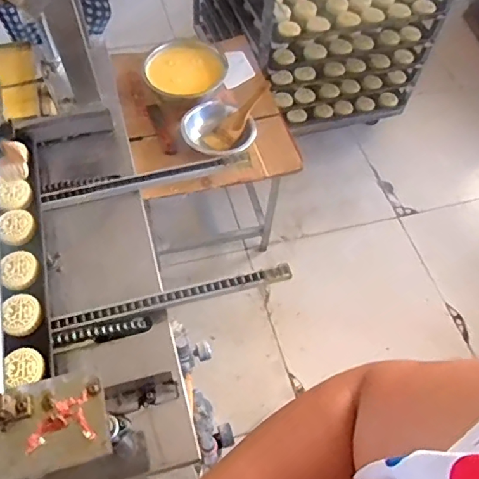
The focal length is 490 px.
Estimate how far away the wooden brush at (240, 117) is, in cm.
124.8
